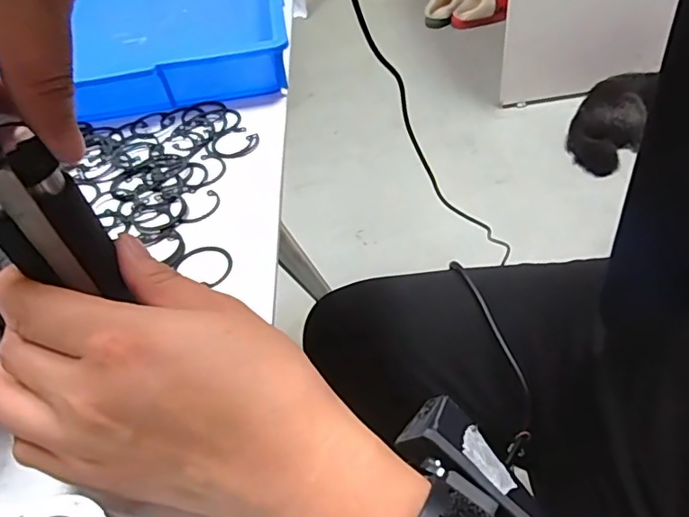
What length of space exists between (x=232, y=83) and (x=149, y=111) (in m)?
0.07

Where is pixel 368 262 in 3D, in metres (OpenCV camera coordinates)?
(0.062, 0.011, 1.324)

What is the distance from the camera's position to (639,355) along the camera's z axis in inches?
11.68

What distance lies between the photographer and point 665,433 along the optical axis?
0.28 meters

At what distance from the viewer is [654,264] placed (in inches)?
10.80

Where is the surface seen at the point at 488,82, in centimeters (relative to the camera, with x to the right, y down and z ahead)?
(45.8, -55.2, 172.3)

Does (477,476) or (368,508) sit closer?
(368,508)

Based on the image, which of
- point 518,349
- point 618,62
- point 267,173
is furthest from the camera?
point 618,62

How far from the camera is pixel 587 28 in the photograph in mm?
1462

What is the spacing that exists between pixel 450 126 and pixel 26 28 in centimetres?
150.4

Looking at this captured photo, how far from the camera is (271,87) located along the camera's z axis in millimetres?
464

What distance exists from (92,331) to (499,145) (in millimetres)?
1479

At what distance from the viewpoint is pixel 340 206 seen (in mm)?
1454

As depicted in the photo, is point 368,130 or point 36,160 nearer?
point 36,160

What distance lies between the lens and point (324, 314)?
58.6 centimetres

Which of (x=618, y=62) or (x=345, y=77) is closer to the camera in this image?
(x=618, y=62)

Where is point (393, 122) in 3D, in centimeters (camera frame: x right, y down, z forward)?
(14.6, -39.2, 160.1)

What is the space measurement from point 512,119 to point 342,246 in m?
0.67

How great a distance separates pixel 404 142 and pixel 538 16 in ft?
1.55

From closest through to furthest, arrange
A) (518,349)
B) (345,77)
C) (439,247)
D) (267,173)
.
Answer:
(267,173) → (518,349) → (439,247) → (345,77)

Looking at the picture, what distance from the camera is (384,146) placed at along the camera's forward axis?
1.56m

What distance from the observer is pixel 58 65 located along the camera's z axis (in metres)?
0.20

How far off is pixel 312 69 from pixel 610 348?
5.411 feet
